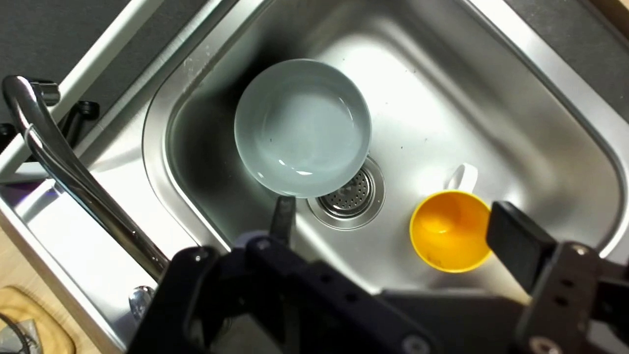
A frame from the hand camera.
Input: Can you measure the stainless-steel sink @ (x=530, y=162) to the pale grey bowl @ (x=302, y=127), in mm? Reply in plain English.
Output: Straight line: 307 mm.
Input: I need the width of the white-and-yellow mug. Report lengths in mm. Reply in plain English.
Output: Maybe 95 mm.
